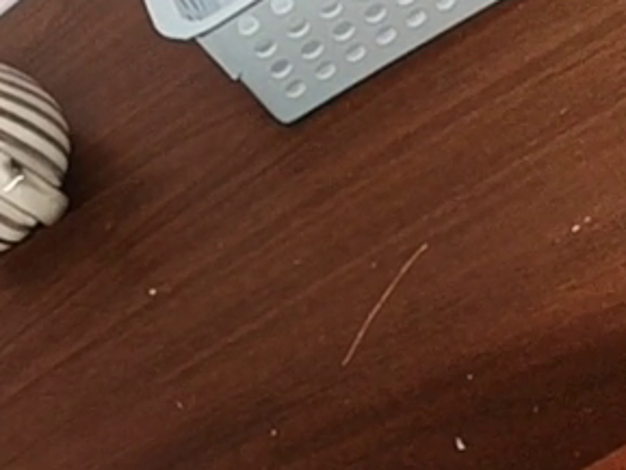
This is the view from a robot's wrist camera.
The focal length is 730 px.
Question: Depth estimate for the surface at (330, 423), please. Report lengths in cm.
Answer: Close to 26.1 cm.

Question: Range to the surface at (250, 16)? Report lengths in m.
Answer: It's roughly 0.261 m from the lens.

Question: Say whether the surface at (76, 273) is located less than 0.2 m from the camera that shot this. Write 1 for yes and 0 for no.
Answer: 0

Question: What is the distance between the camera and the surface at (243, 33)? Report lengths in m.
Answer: 0.267 m, roughly.

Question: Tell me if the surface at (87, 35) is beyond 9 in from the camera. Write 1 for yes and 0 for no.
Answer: 1

